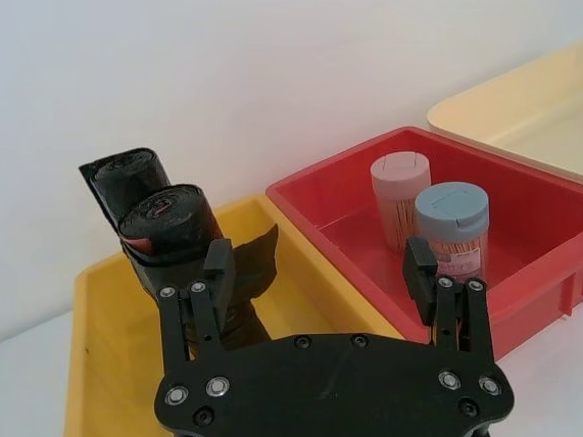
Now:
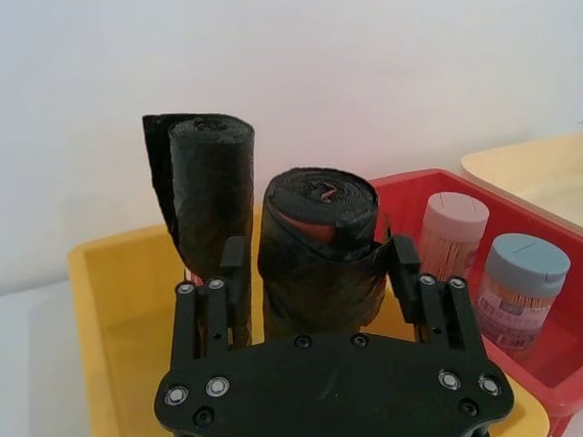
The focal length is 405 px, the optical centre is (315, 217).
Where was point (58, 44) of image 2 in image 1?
[36, 119]
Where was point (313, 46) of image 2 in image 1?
[252, 48]
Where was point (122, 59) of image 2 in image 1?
[88, 115]
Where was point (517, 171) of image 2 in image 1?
[510, 103]
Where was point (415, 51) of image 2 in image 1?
[361, 17]
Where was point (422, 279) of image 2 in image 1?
on the gripper
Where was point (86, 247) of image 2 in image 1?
[88, 271]
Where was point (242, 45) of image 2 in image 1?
[184, 70]
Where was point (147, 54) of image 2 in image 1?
[106, 104]
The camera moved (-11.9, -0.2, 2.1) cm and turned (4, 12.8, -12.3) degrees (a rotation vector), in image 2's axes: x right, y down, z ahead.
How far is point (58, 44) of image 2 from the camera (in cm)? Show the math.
Match in image 1: (36, 119)
Lens distortion: small
With the camera's turn undone = (36, 119) rotated by (-4, -12.8, 12.3) degrees = (-83, 54)
Shift in x = -83 - 58 = -141 px
Pixels from centre = -83 - 315 = -398 px
Depth = (focal length · move right - pixels from centre · move ahead) / shift = (405 · (-11.9) - (-398) · 2.1) / (-141) = (-4819.5 - (-835.8)) / (-141) = -3983.7 / (-141) = 28.3 cm
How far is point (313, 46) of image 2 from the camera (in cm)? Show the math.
Match in image 1: (252, 48)
Lens distortion: small
With the camera's turn undone = (252, 48) rotated by (-4, -12.8, 12.3) degrees = (195, 53)
Shift in x = 195 - 313 = -118 px
Pixels from centre = 195 - 315 = -120 px
Depth = (focal length · move right - pixels from centre · move ahead) / shift = (405 · (-11.9) - (-120) · 2.1) / (-118) = (-4819.5 - (-252)) / (-118) = -4567.5 / (-118) = 38.7 cm
